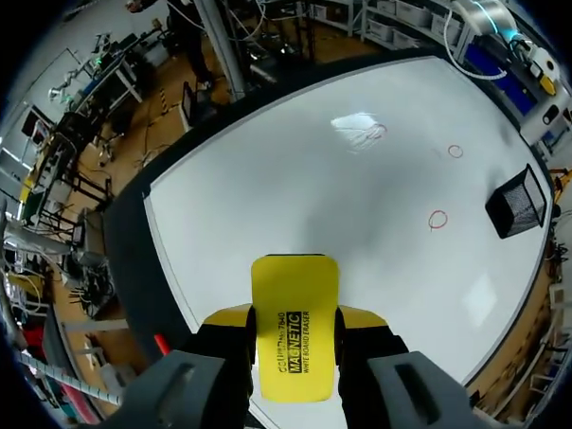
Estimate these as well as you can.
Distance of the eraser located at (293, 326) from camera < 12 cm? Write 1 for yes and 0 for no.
1

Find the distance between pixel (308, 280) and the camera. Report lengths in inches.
3.9 in

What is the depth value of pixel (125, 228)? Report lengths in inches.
11.3 in

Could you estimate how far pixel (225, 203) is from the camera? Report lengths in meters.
0.265 m

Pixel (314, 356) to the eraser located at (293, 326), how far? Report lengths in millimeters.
23 mm

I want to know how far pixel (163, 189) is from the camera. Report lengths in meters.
0.294 m

